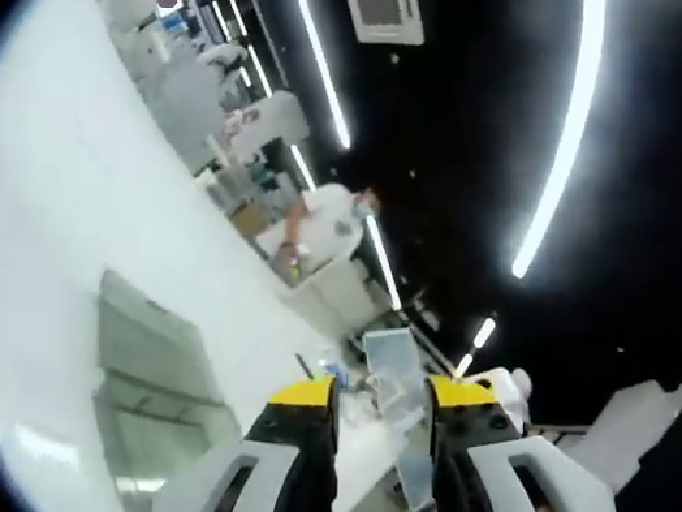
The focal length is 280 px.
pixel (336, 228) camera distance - 1.8 meters
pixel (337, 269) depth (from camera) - 1.3 meters
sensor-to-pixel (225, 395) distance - 0.3 meters
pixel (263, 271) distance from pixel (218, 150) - 2.1 meters
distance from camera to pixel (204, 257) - 0.6 meters
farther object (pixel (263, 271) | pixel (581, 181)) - pixel (581, 181)
